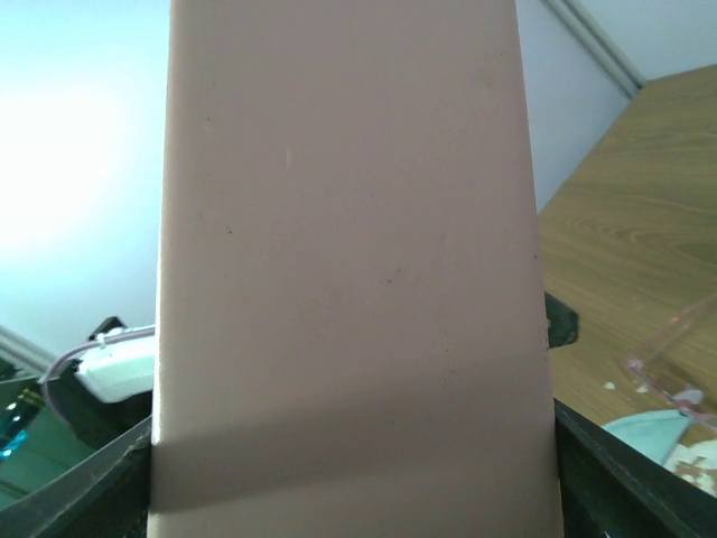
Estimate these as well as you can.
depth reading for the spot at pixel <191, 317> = 3.0in
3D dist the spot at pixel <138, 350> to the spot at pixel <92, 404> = 3.2in
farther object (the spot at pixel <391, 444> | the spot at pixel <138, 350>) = the spot at pixel <138, 350>
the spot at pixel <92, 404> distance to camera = 17.0in
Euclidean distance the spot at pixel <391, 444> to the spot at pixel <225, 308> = 1.5in
